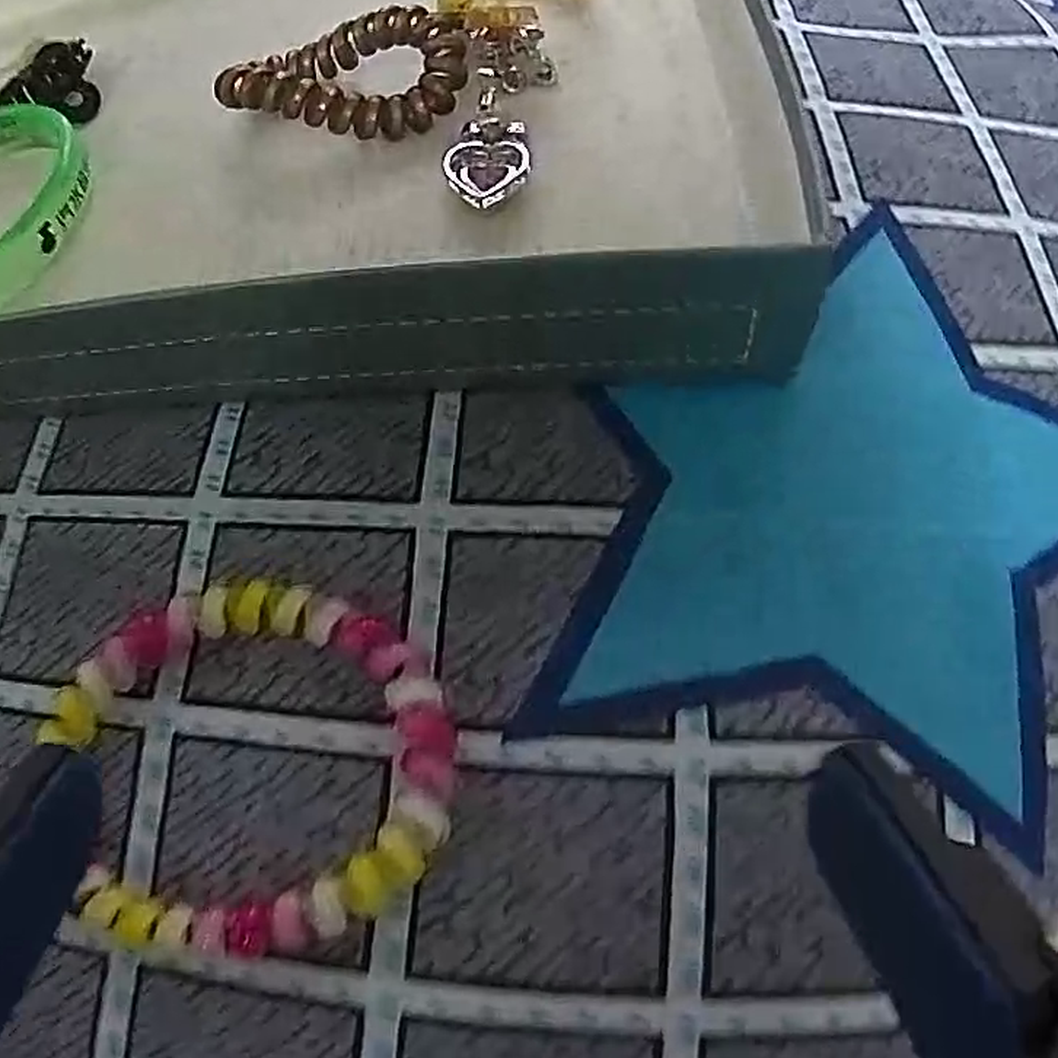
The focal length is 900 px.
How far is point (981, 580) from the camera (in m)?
0.132
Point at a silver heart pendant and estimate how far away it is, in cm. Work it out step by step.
Position in the image: (487, 169)
Edges: (442, 166), (531, 166)
Size in pixels = 531 − 442 = 89 px
Real size ≈ 1.9 cm
Depth = focal length × real size ÷ size in pixels = 900 × 1.9 ÷ 89 = 19.2 cm
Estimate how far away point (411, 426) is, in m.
0.164
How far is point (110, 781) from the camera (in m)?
0.138
